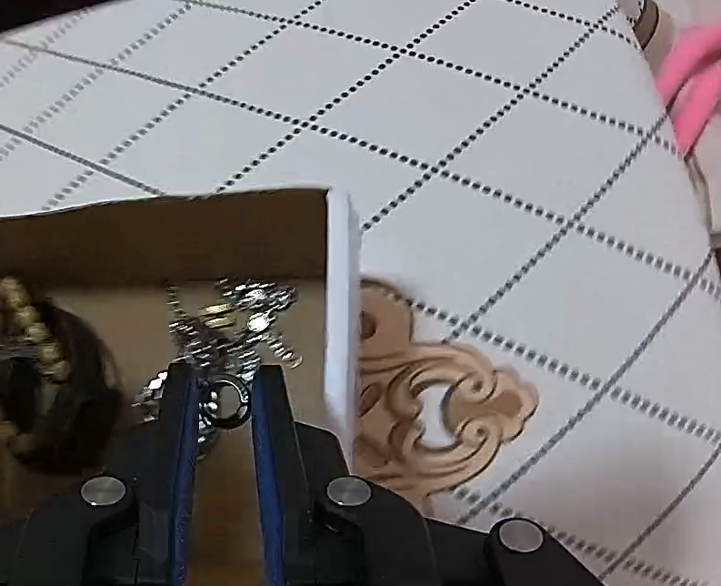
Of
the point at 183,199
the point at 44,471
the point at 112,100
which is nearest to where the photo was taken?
the point at 183,199

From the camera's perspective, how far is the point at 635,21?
319 millimetres

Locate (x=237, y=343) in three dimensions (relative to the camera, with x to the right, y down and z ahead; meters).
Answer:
(-0.047, 0.020, 0.215)

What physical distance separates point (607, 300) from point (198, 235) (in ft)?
0.525

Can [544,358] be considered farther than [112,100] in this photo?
No

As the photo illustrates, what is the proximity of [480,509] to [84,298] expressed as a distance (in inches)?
7.35

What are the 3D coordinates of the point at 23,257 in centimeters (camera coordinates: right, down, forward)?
(-13.5, -1.2, 19.7)

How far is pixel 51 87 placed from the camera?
270mm

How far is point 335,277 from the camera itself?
149 mm

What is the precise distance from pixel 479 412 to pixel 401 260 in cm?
6.7

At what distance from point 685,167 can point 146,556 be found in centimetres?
25.8

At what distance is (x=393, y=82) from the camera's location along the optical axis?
0.816 feet

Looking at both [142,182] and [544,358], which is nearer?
[544,358]

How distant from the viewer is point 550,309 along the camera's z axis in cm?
21.3

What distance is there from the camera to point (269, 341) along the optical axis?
0.707 ft

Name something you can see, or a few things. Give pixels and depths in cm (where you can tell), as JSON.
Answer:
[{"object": "beaded bracelet", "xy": [28, 349]}, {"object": "ornate tray", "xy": [455, 395], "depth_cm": 20.7}, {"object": "white checked tablecloth", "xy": [410, 94], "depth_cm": 24.6}, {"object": "metal ring", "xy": [228, 404]}, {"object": "open cardboard box", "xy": [342, 294], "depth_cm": 14.8}]

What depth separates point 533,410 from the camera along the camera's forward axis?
7.97 inches

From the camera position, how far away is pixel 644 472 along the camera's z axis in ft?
0.627
